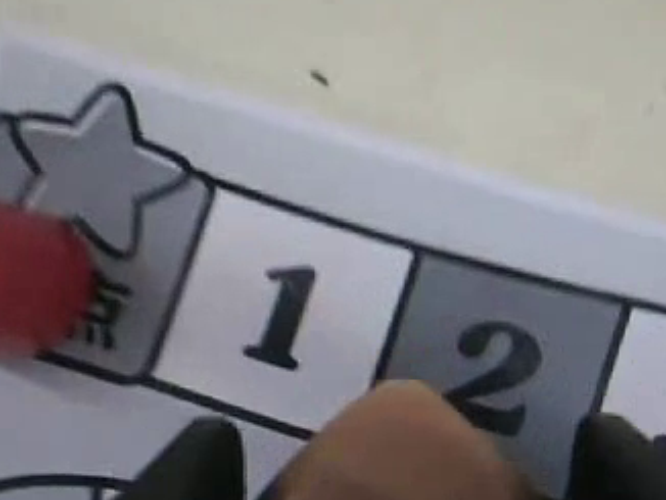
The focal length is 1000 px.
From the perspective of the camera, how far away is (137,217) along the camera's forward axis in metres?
0.223

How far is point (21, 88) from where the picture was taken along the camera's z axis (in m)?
0.227

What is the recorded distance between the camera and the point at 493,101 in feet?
0.723

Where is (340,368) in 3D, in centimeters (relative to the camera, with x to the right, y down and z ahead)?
(0.2, 2.6, 21.7)

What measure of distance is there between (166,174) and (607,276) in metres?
0.099

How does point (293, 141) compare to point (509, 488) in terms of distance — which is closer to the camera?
point (509, 488)

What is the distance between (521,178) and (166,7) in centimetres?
8.8

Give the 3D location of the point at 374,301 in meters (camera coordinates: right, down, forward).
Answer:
(0.009, 0.011, 0.218)

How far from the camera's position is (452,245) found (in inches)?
8.56

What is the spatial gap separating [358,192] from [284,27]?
0.041 meters

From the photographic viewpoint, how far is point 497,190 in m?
0.218

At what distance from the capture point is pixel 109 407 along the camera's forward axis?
21.9cm

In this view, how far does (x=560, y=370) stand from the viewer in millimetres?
213

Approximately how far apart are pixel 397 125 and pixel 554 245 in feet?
0.142

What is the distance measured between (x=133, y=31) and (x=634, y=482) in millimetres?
162

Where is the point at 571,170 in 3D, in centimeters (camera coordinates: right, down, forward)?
(5.2, -1.7, 21.7)

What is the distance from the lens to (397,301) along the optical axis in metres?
0.217

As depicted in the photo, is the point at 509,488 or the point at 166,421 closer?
the point at 509,488

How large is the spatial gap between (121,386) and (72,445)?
0.053 ft

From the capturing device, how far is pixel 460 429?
0.359ft

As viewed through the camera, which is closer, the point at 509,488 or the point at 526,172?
the point at 509,488
